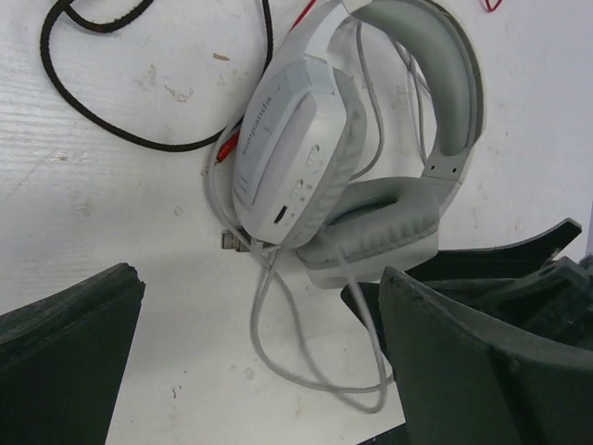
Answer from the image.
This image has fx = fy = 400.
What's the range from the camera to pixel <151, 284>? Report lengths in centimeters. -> Around 26.2 centimeters
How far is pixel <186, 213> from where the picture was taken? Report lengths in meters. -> Around 0.272 meters
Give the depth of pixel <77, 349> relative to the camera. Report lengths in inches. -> Around 3.8 inches
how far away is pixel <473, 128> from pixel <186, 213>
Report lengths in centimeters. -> Around 20.9 centimeters
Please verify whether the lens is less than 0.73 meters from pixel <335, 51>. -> Yes
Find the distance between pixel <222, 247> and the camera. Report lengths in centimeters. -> Around 29.1 centimeters
